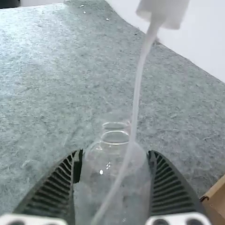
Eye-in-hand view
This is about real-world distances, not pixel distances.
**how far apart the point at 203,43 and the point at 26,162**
39.9 centimetres

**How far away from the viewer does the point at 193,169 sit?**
27.3 centimetres

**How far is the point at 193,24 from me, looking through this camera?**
43.9 centimetres

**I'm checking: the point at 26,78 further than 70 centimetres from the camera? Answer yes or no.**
no

